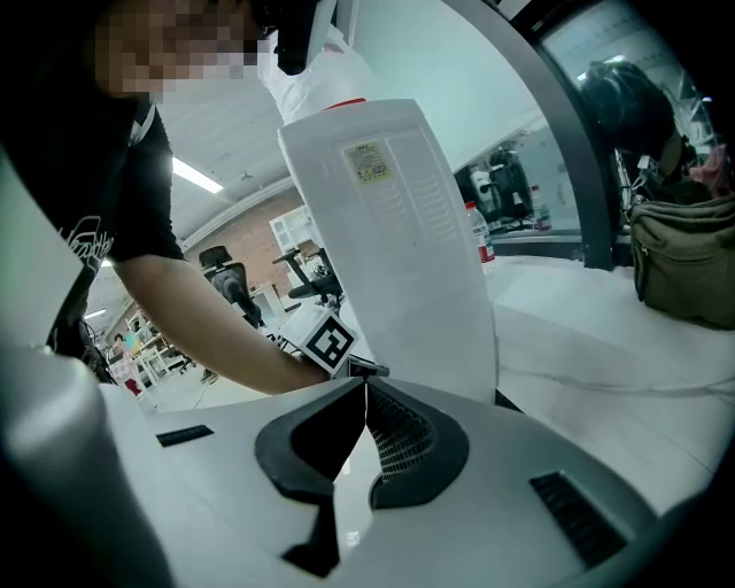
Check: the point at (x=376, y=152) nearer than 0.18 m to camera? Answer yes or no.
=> no
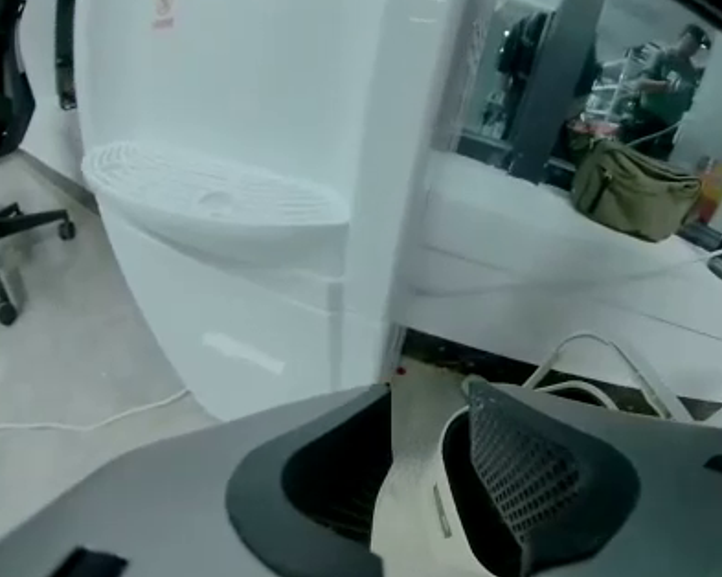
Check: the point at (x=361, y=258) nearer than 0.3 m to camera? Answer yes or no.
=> yes
